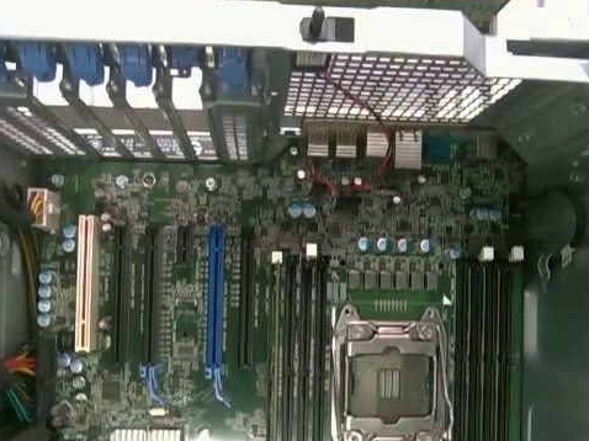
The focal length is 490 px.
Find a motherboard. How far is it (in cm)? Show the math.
Pixel: (306, 298)
Edges: (56, 344), (521, 329)
Size in the image = √((521 - 56)² + (344 - 329)²) = 465 px
True size ≈ 30.8 cm
Distance from the camera = focal length · true size / size in the image = 490 · 30.8 / 465 = 32.5 cm
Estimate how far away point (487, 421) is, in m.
0.32
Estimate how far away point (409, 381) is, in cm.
32.1
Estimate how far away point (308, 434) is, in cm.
31.8
